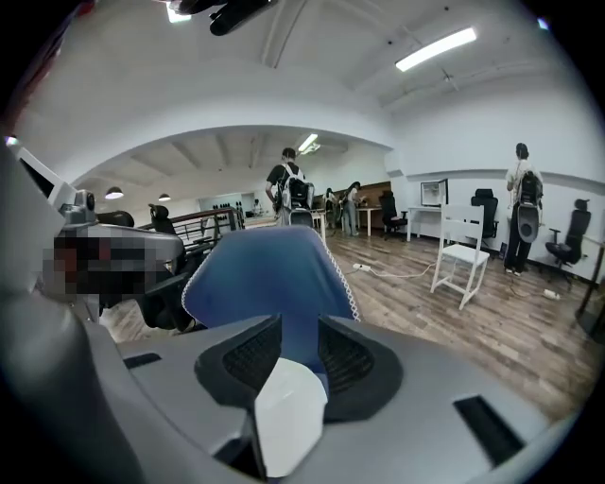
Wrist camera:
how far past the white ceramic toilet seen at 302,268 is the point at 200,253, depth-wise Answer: The camera can't see the white ceramic toilet from here.
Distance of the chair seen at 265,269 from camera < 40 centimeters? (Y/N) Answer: Y
